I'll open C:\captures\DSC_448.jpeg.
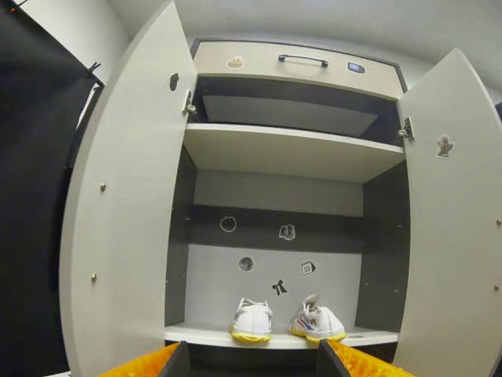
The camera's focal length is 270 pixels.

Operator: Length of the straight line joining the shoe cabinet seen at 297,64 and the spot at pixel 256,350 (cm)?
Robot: 80.4
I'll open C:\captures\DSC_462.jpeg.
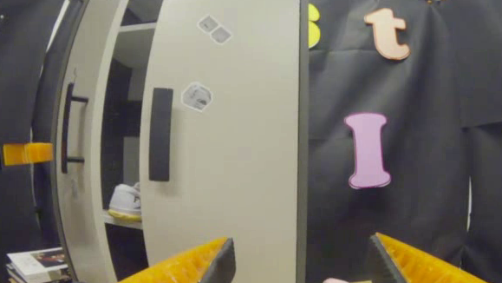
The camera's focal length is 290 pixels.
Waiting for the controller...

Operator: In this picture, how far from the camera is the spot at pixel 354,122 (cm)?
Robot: 102.5
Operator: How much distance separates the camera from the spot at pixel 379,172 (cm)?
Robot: 97.0
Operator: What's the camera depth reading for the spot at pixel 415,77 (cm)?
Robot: 98.4
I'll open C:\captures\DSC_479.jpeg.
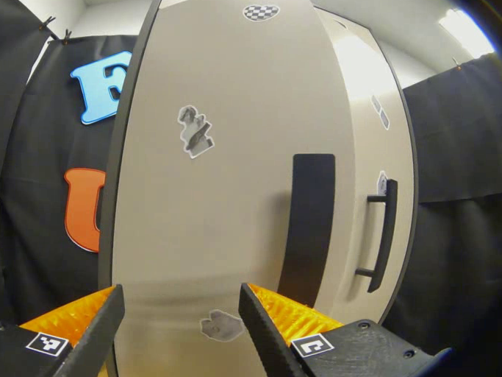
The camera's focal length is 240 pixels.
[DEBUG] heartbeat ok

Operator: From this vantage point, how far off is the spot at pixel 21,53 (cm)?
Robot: 38.1
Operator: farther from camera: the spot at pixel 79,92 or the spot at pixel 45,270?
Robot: spot at pixel 79,92
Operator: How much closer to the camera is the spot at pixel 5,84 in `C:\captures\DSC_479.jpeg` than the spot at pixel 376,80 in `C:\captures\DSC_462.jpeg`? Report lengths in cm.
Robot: 66.8
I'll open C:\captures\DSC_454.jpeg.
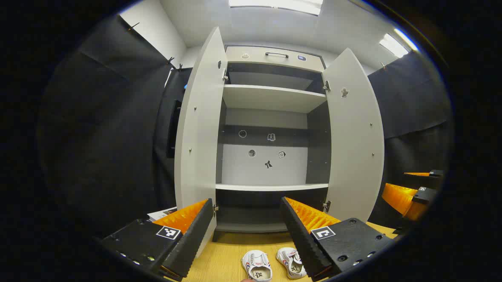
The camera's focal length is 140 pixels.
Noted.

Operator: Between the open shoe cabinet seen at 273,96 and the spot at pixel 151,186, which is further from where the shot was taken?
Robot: spot at pixel 151,186
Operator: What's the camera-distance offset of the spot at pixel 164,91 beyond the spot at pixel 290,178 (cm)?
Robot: 14.8
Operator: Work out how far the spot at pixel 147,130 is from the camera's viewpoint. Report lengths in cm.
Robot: 71.2
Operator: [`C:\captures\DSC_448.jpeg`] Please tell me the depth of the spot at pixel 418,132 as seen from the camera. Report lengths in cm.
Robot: 44.5
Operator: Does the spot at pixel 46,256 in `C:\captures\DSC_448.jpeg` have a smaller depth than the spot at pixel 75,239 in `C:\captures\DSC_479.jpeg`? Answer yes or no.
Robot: no
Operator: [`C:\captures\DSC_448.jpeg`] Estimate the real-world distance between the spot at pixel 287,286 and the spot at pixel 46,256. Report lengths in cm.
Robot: 79.7
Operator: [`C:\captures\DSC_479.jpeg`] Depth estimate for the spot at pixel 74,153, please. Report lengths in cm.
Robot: 60.0
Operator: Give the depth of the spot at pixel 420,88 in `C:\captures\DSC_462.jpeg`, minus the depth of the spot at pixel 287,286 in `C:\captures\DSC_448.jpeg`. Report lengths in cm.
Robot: 34.2
